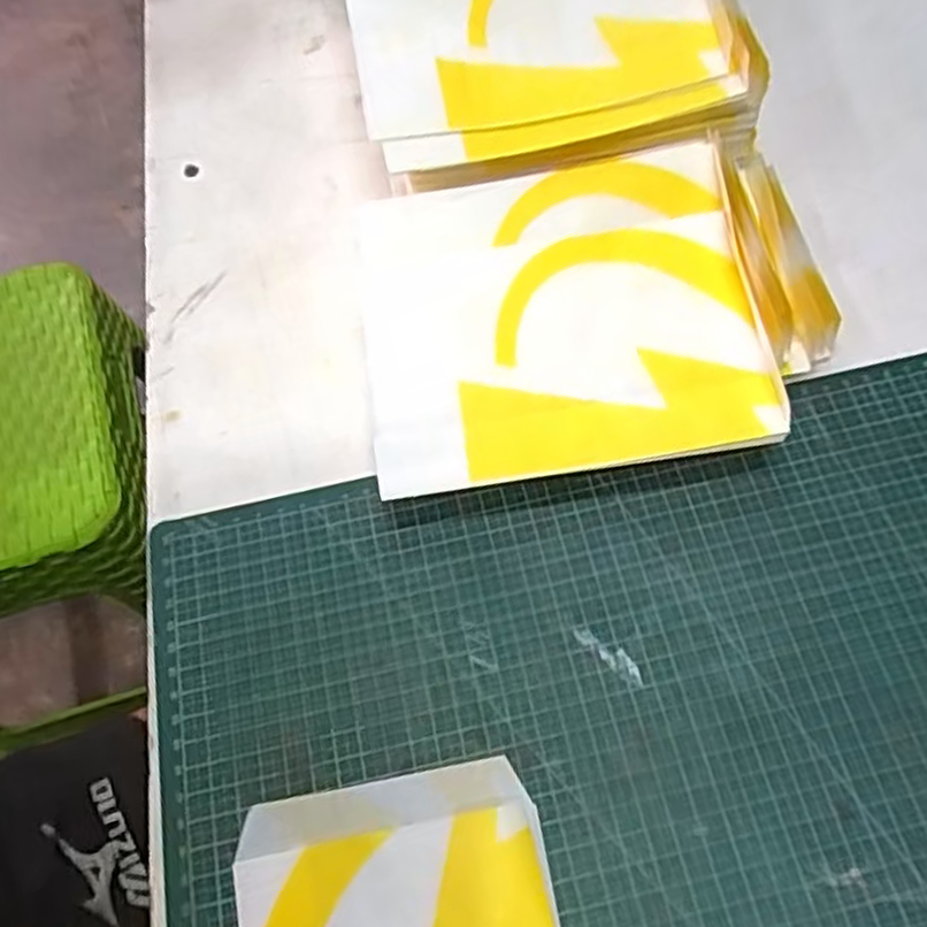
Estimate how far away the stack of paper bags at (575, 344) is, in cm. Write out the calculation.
Opposite edges: (367, 356), (786, 293)
Physical span ≈ 19.8 cm
Span in pixels = √((786 − 367)² + (356 − 293)²) = 424 px
Focal length ≈ 830 px
Depth = focal length × physical span ÷ span in pixels = 830 × 19.8 ÷ 424 = 38.8 cm
